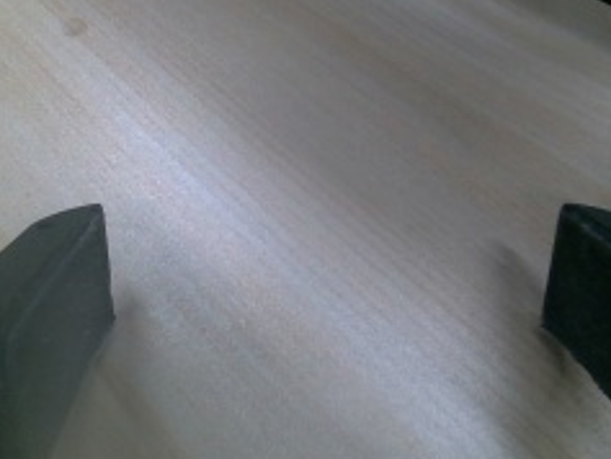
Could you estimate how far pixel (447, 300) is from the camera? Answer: Its depth is about 10.5 centimetres.
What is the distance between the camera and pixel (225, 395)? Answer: Approximately 9.7 centimetres.
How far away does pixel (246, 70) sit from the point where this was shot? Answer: It's 12.8 centimetres away.
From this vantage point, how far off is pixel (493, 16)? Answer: The depth is 13.7 centimetres.
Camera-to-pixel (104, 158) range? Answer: Around 11.7 centimetres.
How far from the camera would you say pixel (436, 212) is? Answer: Somewhere near 11.3 centimetres.
